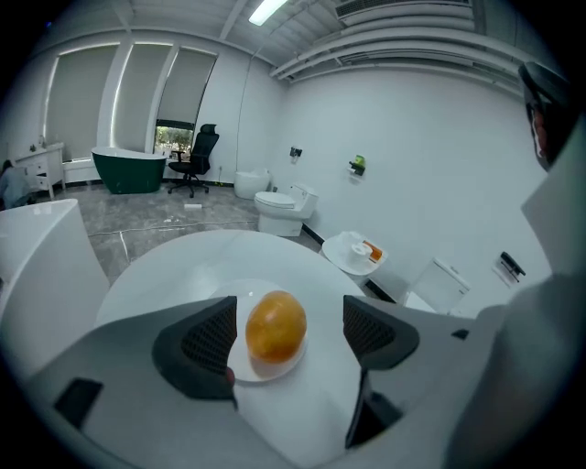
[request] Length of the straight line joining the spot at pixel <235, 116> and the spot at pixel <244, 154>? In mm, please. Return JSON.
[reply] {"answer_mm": 760}
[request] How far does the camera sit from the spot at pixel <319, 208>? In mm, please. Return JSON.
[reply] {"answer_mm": 1840}
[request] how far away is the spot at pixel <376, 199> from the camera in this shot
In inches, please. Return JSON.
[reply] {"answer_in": 50}
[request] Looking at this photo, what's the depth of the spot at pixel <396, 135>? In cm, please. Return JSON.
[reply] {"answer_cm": 102}
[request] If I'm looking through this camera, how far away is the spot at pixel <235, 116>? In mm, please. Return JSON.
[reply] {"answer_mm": 2036}
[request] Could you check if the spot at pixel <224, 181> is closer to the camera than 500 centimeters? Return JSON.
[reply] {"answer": true}
